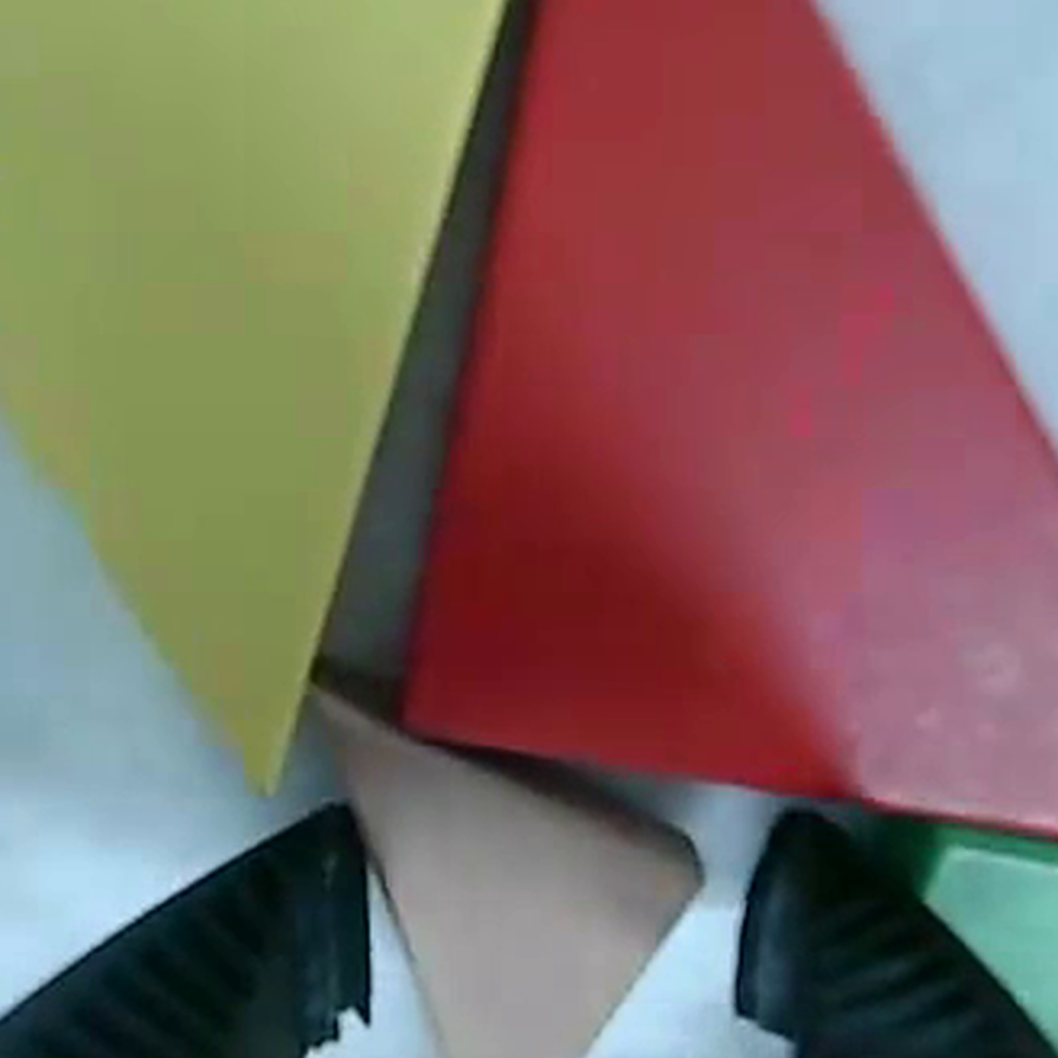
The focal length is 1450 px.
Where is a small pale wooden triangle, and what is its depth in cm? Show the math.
Location: (503, 902)
Edge pixels: (400, 938), (682, 837)
Apparent span = √((682 - 400)² + (938 - 837)²) = 300 px
Physical span ≈ 2.4 cm
Distance from the camera = focal length · physical span / apparent span = 1450 · 2.4 / 300 = 11.6 cm
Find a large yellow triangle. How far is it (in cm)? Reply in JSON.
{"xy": [127, 229], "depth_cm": 9.3}
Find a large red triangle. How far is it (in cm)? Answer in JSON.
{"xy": [754, 419], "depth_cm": 10.2}
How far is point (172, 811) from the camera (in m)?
0.119
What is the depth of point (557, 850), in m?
0.115
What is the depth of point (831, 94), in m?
0.093
